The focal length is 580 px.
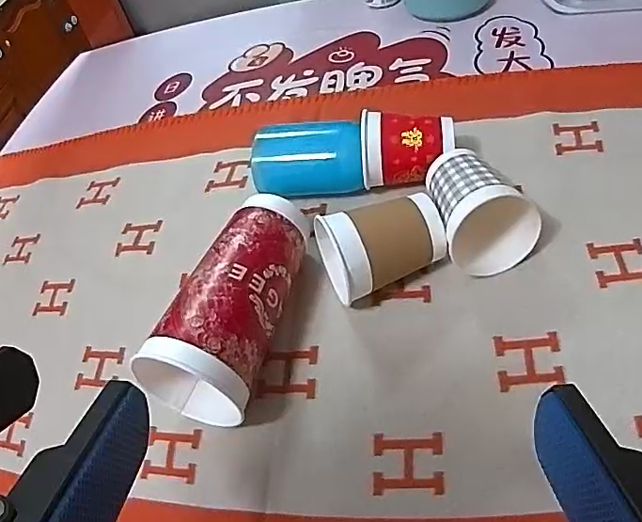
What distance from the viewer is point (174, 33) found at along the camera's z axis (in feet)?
2.939

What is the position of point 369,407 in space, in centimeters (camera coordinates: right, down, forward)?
(3.3, 10.2, 39.1)

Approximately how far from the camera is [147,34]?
3.180 feet

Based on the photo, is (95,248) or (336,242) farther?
(95,248)

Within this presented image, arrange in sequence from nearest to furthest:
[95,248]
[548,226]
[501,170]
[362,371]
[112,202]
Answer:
[362,371]
[548,226]
[501,170]
[95,248]
[112,202]

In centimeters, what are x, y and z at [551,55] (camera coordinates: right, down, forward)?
(26.3, -23.5, 59.5)

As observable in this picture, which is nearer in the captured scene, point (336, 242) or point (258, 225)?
point (336, 242)

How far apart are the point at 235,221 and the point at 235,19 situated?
0.549 meters

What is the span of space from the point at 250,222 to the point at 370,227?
0.094m

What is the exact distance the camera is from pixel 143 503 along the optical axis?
1.254 feet

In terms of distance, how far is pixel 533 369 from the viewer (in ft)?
1.225

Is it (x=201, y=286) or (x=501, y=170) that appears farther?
(x=501, y=170)

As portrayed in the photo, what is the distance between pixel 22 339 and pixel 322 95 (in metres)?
0.422

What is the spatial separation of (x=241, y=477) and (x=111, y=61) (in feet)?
2.514

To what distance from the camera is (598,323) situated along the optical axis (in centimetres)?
37.9

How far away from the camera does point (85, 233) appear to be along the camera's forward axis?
1.963 feet

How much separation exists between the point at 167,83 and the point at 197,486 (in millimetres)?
583

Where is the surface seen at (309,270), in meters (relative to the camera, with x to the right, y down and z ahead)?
(-0.009, 0.008, 0.482)

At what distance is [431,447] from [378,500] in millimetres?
50

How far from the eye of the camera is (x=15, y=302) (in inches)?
22.10

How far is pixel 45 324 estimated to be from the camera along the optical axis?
52.6 centimetres

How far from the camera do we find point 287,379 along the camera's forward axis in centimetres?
42.2

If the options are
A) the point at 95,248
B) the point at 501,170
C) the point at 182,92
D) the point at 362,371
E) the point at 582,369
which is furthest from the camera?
the point at 182,92
